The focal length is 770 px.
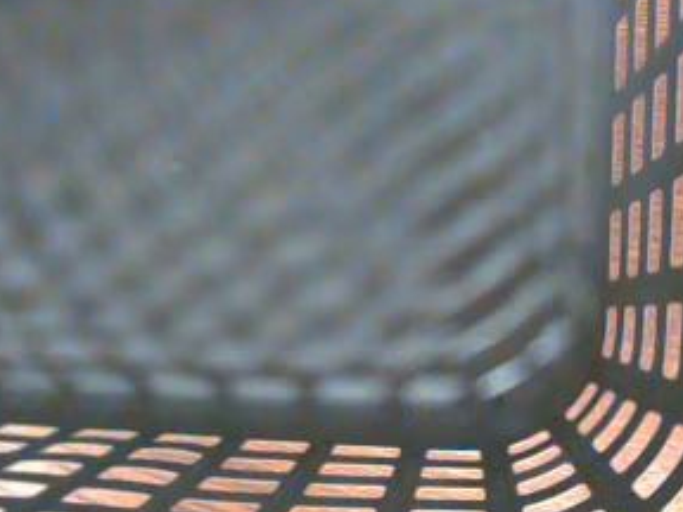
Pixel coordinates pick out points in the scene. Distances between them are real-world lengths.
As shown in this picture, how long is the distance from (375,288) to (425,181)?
49 millimetres

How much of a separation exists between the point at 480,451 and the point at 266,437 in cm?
9.1

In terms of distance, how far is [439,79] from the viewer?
32.3cm

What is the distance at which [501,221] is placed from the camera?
314mm

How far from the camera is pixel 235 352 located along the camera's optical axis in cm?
33.1

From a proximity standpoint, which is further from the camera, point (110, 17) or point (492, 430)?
point (110, 17)

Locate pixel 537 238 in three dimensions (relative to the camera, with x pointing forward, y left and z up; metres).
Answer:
(0.311, -0.079, 0.007)

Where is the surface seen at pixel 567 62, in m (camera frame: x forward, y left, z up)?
(0.313, -0.091, 0.077)

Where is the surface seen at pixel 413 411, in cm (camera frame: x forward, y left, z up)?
(31.4, -3.0, -6.5)

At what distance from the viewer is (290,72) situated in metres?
0.334

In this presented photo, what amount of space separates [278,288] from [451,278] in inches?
2.88

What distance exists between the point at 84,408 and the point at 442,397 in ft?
0.522

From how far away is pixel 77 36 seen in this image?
0.353 meters

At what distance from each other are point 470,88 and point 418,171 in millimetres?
40

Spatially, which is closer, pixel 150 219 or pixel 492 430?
pixel 492 430

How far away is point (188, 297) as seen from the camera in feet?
1.102

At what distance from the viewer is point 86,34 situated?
1.157ft

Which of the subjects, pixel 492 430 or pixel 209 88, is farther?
pixel 209 88

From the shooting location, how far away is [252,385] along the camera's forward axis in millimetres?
328

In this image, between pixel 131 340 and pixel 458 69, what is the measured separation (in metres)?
0.181

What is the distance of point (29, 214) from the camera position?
0.352m
